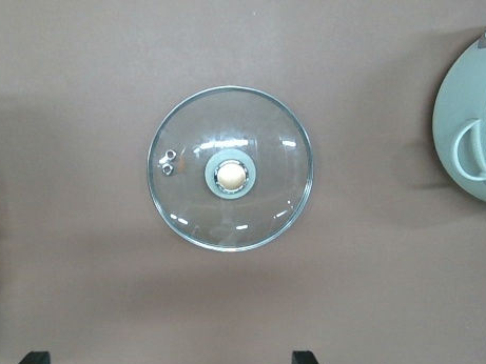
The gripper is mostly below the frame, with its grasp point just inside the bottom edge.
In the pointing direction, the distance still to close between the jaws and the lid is 0.402 m.
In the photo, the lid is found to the right of the gripper.
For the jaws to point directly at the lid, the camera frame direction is up.
